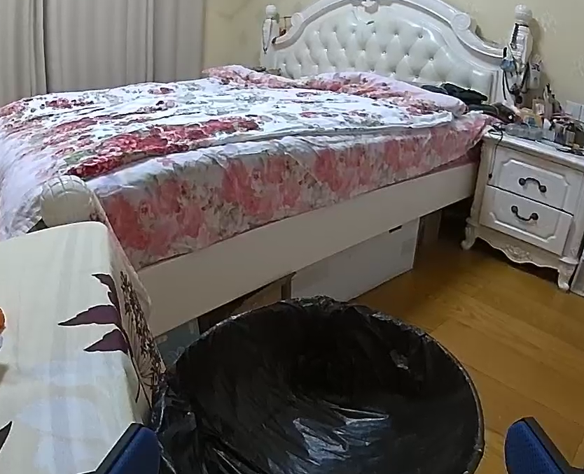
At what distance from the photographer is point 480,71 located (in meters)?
1.922

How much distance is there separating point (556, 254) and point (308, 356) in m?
1.526

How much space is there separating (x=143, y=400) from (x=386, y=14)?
247.5cm

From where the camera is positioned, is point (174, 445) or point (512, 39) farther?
point (512, 39)

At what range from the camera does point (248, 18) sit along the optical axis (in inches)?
122.48

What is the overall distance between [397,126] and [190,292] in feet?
2.633

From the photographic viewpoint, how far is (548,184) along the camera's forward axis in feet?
4.897

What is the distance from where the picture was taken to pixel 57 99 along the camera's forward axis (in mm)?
1870

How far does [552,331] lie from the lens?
130.0 centimetres

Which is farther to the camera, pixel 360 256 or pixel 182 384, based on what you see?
pixel 360 256

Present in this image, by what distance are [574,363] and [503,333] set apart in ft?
0.888

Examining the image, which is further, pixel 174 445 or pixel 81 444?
pixel 174 445

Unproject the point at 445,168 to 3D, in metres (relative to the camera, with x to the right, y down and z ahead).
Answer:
(0.576, -0.277, 1.557)

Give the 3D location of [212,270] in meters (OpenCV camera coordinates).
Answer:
(-0.178, 0.072, 0.954)

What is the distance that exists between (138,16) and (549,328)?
10.462 feet

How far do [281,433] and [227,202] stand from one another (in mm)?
606

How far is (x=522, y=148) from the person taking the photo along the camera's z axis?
153.0 cm

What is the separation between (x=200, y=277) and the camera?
0.937 m

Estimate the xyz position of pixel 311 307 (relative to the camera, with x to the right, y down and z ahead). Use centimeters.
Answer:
(2.0, 7.2, 43.8)

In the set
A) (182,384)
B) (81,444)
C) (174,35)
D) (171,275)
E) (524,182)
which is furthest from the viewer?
(174,35)

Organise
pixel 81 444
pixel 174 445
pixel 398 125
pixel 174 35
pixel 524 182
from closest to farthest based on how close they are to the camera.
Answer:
1. pixel 81 444
2. pixel 174 445
3. pixel 398 125
4. pixel 524 182
5. pixel 174 35

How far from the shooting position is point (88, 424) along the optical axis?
0.215 m

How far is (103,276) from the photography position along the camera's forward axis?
372 millimetres
